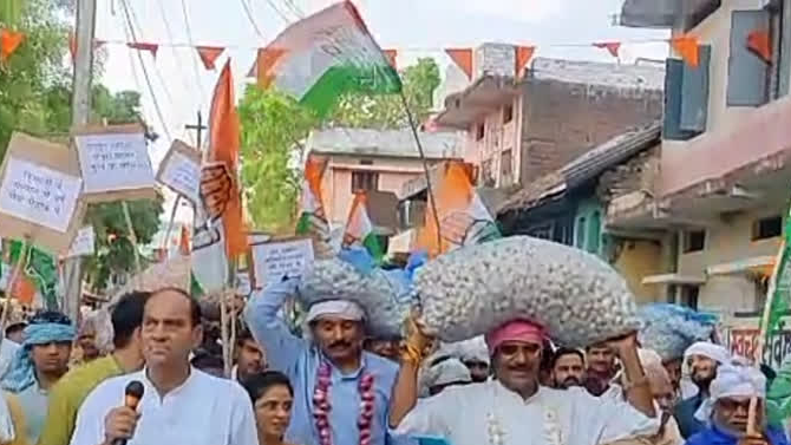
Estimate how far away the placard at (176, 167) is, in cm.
928.9
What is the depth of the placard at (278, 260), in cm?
869.5
